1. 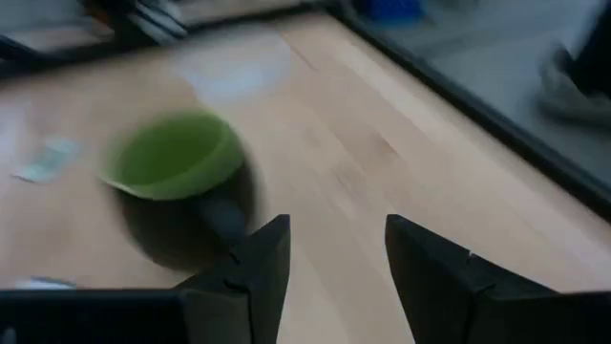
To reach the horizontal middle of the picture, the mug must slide right.
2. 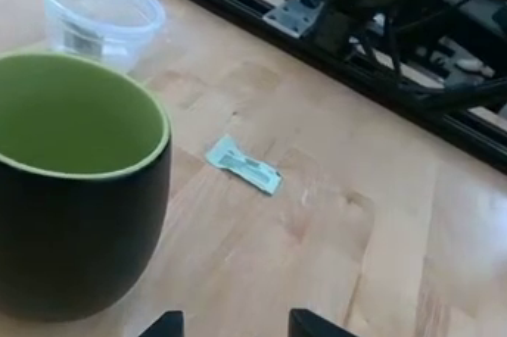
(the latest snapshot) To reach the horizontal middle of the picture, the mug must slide right.
